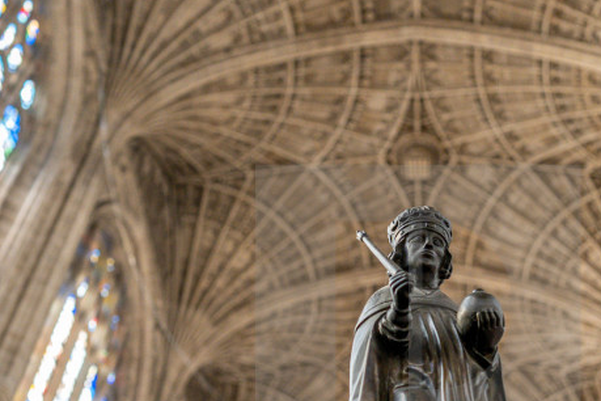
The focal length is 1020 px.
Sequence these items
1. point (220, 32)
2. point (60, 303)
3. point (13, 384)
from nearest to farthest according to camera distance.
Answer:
1. point (13, 384)
2. point (60, 303)
3. point (220, 32)

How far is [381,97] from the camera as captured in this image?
668 inches

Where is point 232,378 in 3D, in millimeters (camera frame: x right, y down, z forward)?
(-1338, 3511, 20271)

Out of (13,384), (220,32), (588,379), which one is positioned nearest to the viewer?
(13,384)

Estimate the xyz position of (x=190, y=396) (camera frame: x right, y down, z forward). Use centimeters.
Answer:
(-209, 375, 1965)

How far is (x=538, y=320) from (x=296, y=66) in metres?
6.33

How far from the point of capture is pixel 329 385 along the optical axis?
65.7 ft

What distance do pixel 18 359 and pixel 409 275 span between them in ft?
26.1

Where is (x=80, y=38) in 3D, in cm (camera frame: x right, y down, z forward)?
(-283, -208, 1411)

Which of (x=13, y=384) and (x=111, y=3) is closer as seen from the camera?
(x=13, y=384)

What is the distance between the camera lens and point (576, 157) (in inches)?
662

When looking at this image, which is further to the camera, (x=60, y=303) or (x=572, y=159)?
(x=572, y=159)

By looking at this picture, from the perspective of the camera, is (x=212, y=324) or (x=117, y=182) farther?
(x=212, y=324)

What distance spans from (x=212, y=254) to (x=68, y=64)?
5100mm

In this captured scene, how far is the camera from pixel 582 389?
762 inches

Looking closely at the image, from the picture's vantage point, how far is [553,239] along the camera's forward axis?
1756 cm

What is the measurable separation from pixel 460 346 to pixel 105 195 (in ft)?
36.7

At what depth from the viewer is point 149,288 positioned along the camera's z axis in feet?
54.9

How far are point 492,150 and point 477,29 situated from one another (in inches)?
88.0

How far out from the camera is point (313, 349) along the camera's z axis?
19.5m

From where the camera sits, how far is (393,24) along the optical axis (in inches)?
636

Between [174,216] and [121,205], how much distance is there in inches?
107

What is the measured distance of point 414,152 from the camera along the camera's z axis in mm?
17428
